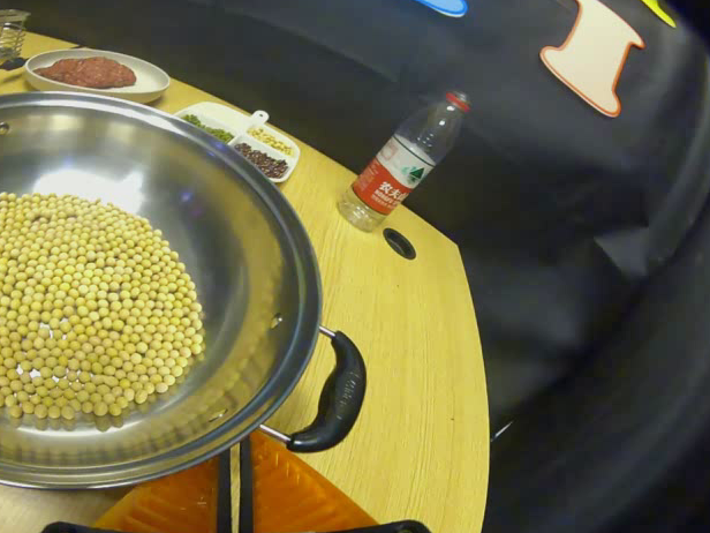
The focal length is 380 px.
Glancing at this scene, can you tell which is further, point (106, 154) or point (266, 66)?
point (266, 66)

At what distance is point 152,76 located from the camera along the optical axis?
421 mm

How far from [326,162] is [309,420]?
45.8cm

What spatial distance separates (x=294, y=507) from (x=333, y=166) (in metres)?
0.54

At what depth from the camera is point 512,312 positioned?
27.13 inches

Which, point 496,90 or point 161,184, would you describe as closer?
point 161,184

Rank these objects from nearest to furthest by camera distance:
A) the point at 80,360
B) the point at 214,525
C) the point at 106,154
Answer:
the point at 214,525
the point at 80,360
the point at 106,154

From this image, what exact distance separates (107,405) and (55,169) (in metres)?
0.18

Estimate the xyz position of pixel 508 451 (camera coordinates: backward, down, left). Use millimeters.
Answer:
(-651, 415, -366)

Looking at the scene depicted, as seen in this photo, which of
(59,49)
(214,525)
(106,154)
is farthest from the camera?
(59,49)

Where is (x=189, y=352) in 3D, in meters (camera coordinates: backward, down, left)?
(-0.171, 0.051, 0.083)

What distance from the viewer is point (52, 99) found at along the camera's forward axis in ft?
0.51

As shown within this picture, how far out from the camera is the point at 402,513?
0.21 meters

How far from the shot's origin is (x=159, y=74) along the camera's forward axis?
0.42 m

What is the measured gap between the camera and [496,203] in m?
0.60

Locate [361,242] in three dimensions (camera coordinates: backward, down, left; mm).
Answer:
(-435, -31, -8)

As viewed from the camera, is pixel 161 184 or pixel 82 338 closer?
pixel 82 338

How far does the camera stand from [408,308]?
39.7 centimetres

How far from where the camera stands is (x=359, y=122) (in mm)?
550

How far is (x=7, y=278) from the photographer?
12.4cm

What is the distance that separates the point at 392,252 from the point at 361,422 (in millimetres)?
265

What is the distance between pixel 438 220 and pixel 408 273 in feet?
0.73

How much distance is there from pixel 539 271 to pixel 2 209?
0.76 m
